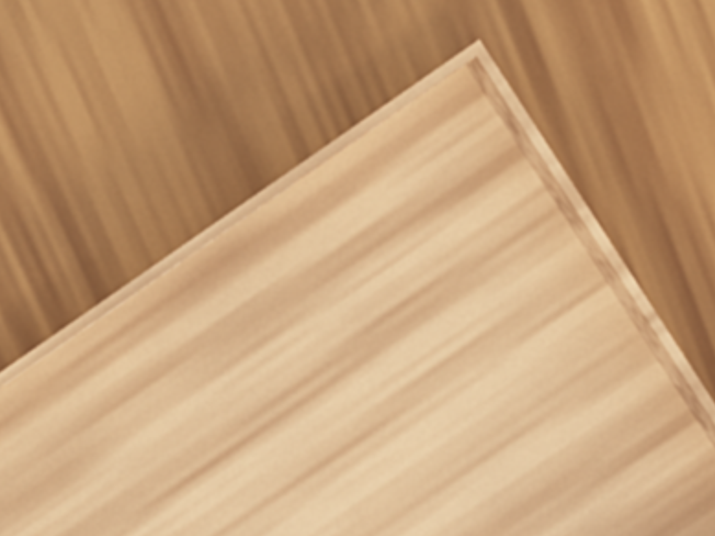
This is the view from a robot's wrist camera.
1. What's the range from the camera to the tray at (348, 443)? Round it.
20cm
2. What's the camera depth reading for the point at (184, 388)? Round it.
19cm
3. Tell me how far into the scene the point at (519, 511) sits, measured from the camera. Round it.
20cm
